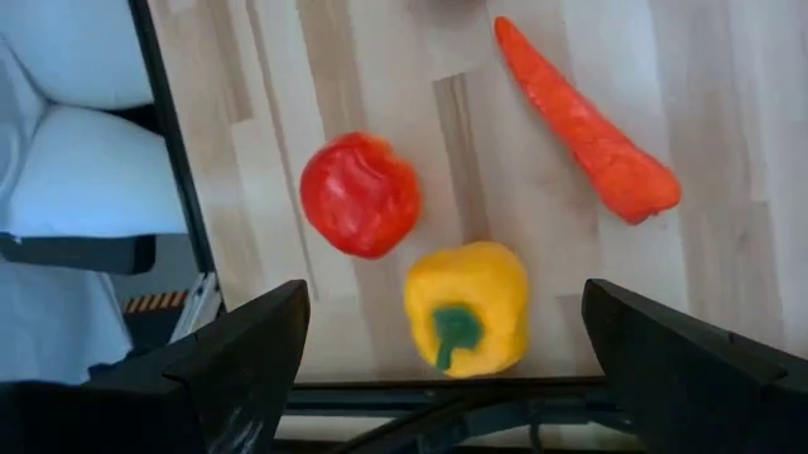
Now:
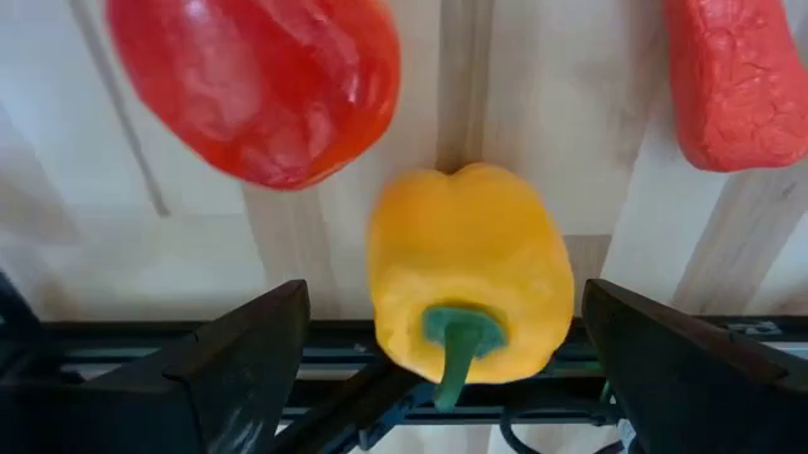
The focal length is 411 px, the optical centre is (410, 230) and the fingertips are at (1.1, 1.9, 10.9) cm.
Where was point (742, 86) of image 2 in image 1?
[610, 166]
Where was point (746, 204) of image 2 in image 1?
[713, 256]
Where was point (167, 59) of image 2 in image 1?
[318, 199]
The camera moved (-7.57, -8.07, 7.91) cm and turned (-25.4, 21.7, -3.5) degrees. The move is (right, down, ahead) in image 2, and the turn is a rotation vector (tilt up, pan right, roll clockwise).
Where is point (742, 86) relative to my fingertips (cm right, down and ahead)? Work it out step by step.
In image 1: (610, 166)
Lens distortion: small
Without the rotation = (610, 166) rotated by (25.4, -21.7, 3.5) degrees = (466, -21)
Shift in x = 466 - 742 = -276 px
Pixels from centre = 466 - 410 = 56 px
Depth = (focal length * move right - pixels from centre * move ahead) / shift = (411 * (-7.57) - 56 * 7.91) / (-276) = (-3111.27 - 442.96) / (-276) = -3554.23 / (-276) = 12.9 cm
Right of the camera ~ 10.6 cm
Down from the camera ~ -4.6 cm
From the fingertips = (right, down, depth) - fingertips = (10.6, -4.6, 12.9) - (1.1, 1.9, 10.9) = (9.5, -6.5, 2.0) cm
Between the fingers? no
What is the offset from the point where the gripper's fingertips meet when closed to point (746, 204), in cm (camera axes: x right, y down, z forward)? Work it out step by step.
In image 1: (713, 256)
Lens distortion: small
Without the rotation = (713, 256) rotated by (25.4, -21.7, 3.5) degrees = (530, 89)
Shift in x = 530 - 746 = -216 px
Pixels from centre = 530 - 410 = 120 px
Depth = (focal length * move right - pixels from centre * move ahead) / shift = (411 * (-7.57) - 120 * 7.91) / (-216) = (-3111.27 - 949.2) / (-216) = -4060.47 / (-216) = 18.8 cm
Right of the camera ~ 15.6 cm
Down from the camera ~ -1.2 cm
From the fingertips = (right, down, depth) - fingertips = (15.6, -1.2, 18.8) - (1.1, 1.9, 10.9) = (14.5, -3.1, 7.9) cm
Between the fingers? no
